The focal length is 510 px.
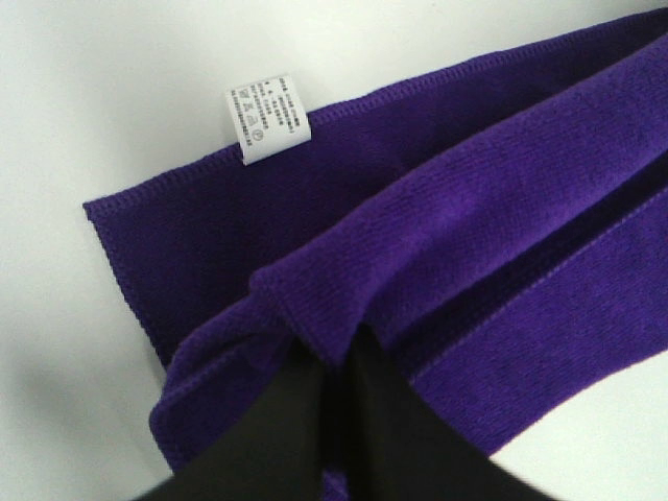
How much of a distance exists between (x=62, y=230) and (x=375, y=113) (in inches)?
4.64

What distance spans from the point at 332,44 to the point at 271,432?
0.518ft

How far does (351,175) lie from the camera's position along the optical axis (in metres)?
0.193

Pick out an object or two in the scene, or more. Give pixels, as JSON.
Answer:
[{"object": "white tag", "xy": [267, 119]}]

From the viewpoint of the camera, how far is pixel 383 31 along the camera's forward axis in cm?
20.3

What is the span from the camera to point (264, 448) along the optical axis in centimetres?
7.1

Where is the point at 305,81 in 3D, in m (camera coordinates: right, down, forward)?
(-0.010, -0.055, 0.193)

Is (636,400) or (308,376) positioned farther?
(636,400)

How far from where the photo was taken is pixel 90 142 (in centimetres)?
17.1

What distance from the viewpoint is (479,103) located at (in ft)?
0.681

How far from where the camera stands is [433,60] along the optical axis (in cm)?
20.7

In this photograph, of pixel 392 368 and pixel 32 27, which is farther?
pixel 32 27

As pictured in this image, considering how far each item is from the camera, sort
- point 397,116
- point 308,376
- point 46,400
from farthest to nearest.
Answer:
point 397,116, point 46,400, point 308,376

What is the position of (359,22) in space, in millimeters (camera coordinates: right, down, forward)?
(11, -80, 201)

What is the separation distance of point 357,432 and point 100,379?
0.109m

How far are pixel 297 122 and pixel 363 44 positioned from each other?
4.2cm

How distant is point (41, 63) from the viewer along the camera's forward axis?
17.0cm

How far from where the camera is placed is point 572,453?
0.192 m
